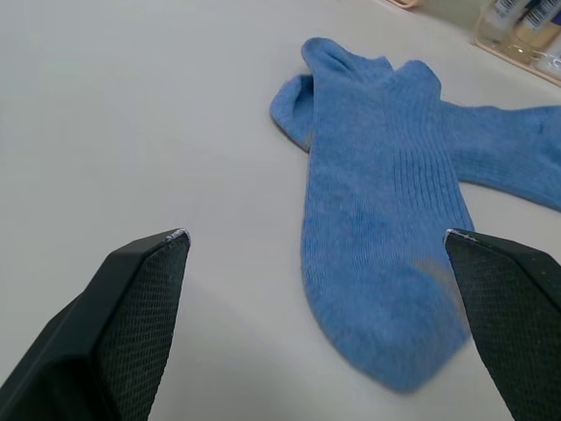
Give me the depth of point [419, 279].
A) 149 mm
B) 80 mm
A
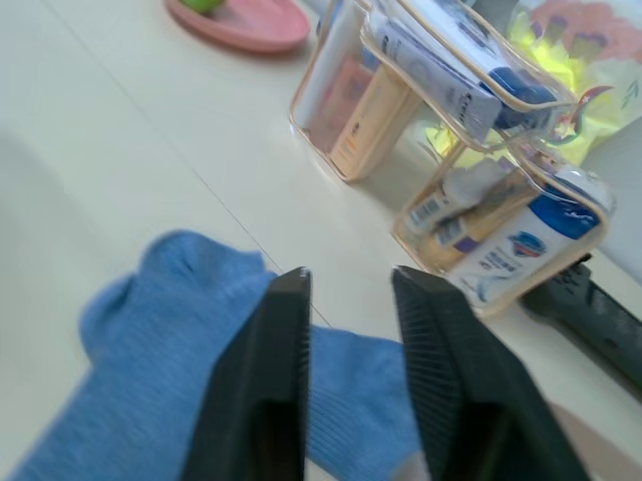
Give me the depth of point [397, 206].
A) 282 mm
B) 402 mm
B
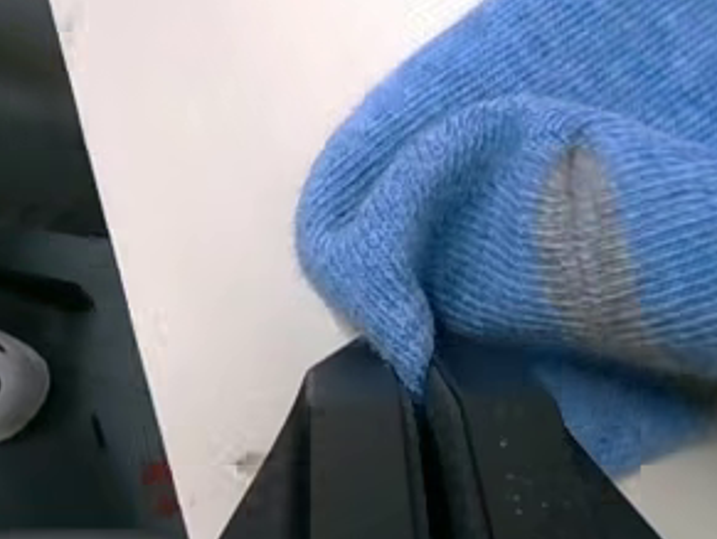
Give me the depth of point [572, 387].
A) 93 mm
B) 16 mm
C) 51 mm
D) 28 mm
A
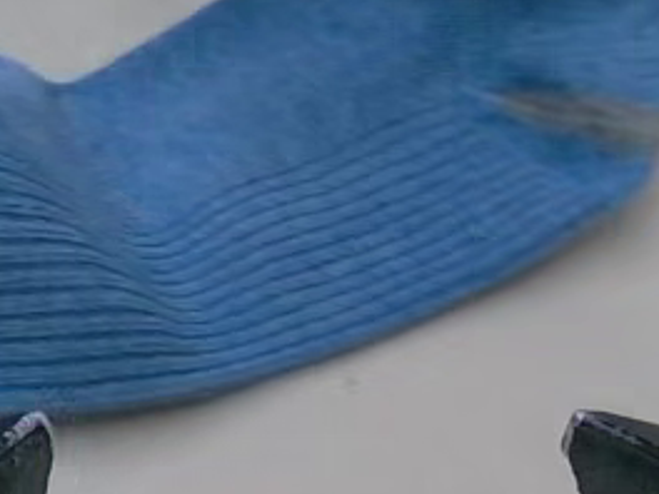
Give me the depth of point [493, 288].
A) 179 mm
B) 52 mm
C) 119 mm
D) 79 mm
A
